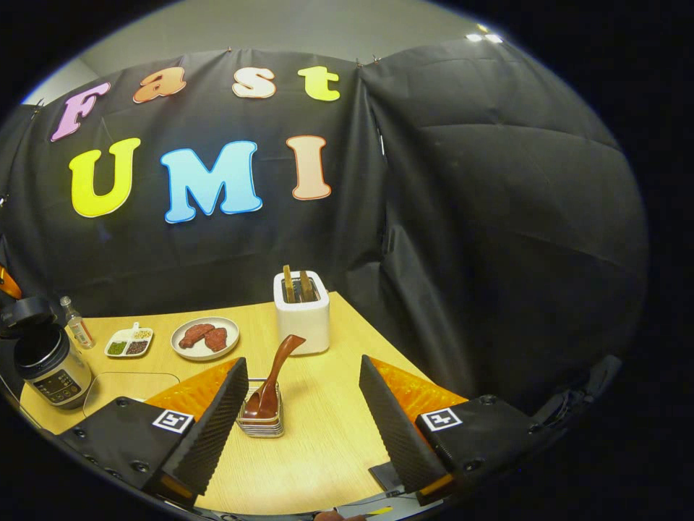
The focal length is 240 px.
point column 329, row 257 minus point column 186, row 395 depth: 89.1 cm
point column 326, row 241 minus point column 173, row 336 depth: 46.6 cm
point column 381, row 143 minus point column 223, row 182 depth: 25.3 cm
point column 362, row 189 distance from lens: 94.7 cm
